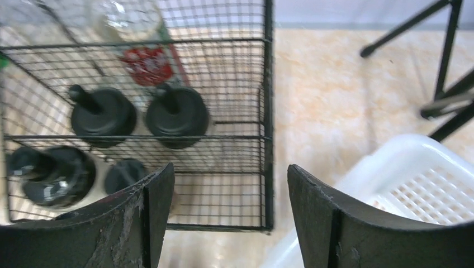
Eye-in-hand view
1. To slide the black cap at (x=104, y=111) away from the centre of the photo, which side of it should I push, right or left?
right
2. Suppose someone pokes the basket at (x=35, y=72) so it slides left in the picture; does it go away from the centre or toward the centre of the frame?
away from the centre
